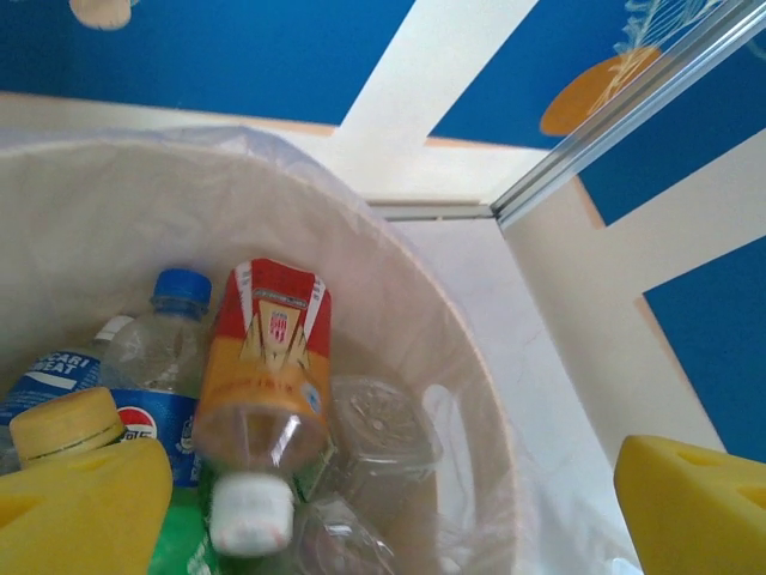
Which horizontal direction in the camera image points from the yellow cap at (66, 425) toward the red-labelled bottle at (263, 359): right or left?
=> right
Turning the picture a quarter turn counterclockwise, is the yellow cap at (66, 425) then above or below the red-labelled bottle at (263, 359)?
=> below
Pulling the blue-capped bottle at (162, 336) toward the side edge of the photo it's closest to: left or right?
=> left
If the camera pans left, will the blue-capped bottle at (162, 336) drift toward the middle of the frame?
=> yes
